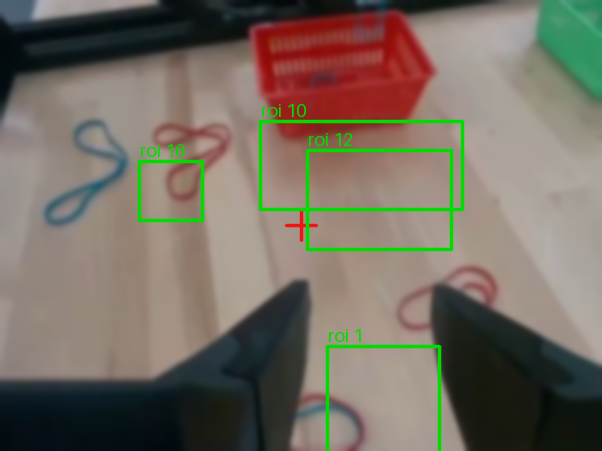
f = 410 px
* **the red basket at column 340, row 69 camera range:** 43.5 cm
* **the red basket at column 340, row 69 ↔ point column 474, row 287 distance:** 27.4 cm
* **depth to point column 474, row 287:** 28.2 cm
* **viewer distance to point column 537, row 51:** 44.3 cm
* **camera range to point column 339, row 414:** 24.2 cm
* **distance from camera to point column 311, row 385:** 25.3 cm
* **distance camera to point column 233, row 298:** 29.2 cm
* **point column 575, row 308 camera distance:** 26.6 cm
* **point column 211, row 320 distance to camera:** 28.4 cm
